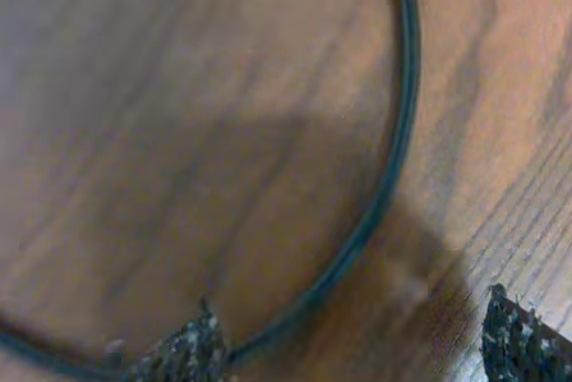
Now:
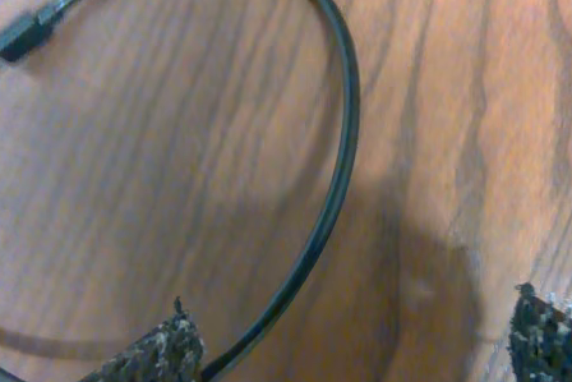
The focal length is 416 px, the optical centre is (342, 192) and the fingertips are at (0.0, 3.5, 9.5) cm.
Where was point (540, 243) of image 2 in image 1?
[517, 173]
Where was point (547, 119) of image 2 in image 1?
[553, 47]
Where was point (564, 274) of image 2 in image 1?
[532, 205]
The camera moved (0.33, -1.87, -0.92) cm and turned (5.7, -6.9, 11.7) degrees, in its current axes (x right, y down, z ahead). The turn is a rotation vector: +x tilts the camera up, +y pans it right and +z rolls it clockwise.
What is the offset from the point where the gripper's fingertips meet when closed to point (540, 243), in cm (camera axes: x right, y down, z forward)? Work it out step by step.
Match in image 1: (517, 173)
Lens distortion: small
With the camera's turn undone = (517, 173) rotated by (-5.7, 6.9, -11.7) degrees = (574, 172)
Disparity in y = 172 - 243 = -71 px
Pixels from centre = 172 - 192 = -20 px
Depth = (focal length · move down - pixels from centre · move ahead) / disparity = (416 · (-1.87) - (-20) · (-0.92)) / (-71) = (-777.92 - 18.4) / (-71) = -796.32 / (-71) = 11.2 cm
Right of the camera = (x - centre x) · depth / focal length = (540 - 342) · 11.2 / 416 = 5.3 cm
Down from the camera = (y - centre y) · depth / focal length = (243 - 192) · 11.2 / 416 = 1.4 cm
From the fingertips = (right, down, depth) - fingertips = (5.3, 1.4, 11.2) - (0.0, 3.5, 9.5) = (5.3, -2.1, 1.7) cm
Is that point where the fingertips would close? no
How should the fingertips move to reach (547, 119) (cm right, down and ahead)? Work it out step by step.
Match in image 1: (553, 47)
Lens distortion: small
With the camera's turn undone = (553, 47) rotated by (-5.7, 6.9, -11.7) degrees = (579, 38)
Disparity in y = 38 - 119 = -81 px
Pixels from centre = 38 - 192 = -154 px
Depth = (focal length · move down - pixels from centre · move ahead) / disparity = (416 · (-1.87) - (-154) · (-0.92)) / (-81) = (-777.92 - 141.68) / (-81) = -919.6 / (-81) = 11.4 cm
Right of the camera = (x - centre x) · depth / focal length = (547 - 342) · 11.4 / 416 = 5.6 cm
Down from the camera = (y - centre y) · depth / focal length = (119 - 192) · 11.4 / 416 = -2.0 cm
From the fingertips = (right, down, depth) - fingertips = (5.6, -2.0, 11.4) - (0.0, 3.5, 9.5) = (5.6, -5.5, 1.9) cm
Is that point where the fingertips would close? no
